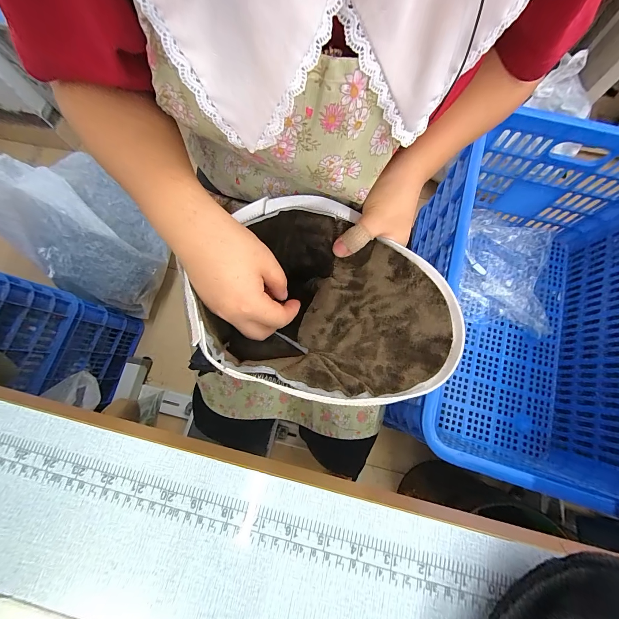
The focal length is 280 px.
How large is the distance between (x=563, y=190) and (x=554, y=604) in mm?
715

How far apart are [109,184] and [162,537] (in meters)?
0.985

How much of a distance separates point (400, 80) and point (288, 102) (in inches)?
3.09

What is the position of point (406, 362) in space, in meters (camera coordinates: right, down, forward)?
(0.083, 0.045, 0.243)

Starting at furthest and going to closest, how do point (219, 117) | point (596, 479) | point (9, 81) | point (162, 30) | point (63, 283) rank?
point (9, 81)
point (63, 283)
point (596, 479)
point (219, 117)
point (162, 30)

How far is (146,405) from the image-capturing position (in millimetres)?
605

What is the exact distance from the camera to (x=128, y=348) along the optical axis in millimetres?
1003

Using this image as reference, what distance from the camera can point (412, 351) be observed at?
25.0 cm

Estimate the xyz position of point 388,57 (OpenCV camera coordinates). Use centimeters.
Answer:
(4.9, -15.7, 17.6)

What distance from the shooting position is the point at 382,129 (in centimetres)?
22.2

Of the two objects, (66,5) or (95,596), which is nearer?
(66,5)

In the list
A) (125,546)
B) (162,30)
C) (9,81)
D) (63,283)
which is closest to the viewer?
(162,30)

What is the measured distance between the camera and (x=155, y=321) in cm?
101.2

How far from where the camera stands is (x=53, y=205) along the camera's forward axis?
72.8cm

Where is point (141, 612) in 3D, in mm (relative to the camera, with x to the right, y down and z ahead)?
(-123, 221, 207)

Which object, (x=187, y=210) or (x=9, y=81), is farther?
(x=9, y=81)

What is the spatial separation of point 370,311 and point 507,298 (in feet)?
1.968

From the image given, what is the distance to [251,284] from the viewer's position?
0.734ft

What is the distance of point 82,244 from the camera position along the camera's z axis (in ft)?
2.507

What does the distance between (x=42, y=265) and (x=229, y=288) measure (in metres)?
0.931

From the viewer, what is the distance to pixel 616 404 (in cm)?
52.5

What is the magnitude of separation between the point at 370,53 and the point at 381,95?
27 mm
